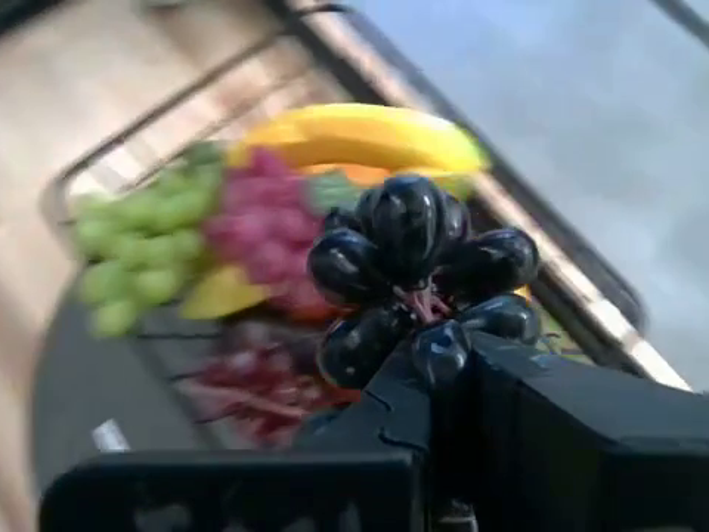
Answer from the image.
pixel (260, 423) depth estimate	24.2 centimetres
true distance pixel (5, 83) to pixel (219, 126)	20.6 centimetres
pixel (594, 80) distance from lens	138.2 centimetres
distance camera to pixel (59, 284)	40.6 centimetres
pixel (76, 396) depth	37.9 centimetres
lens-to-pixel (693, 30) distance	141.5 centimetres
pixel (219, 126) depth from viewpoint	44.0 centimetres
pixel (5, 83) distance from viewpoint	46.5 centimetres
